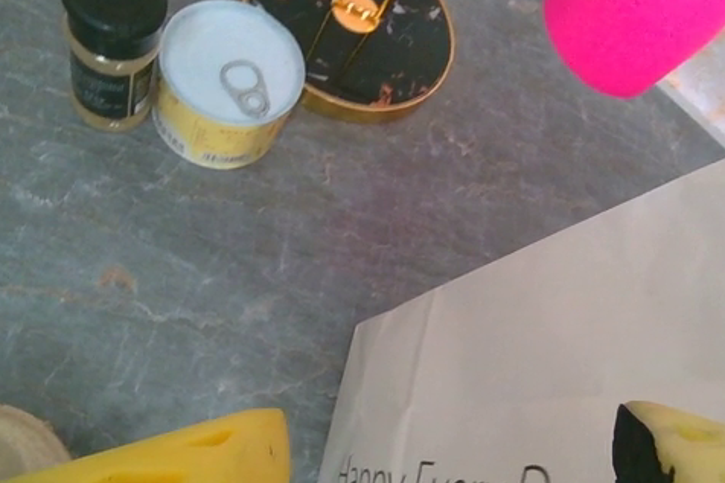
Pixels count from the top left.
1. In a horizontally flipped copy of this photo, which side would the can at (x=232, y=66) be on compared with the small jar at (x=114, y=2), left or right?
left
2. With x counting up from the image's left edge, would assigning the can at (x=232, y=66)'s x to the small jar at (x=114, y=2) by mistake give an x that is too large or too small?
too large
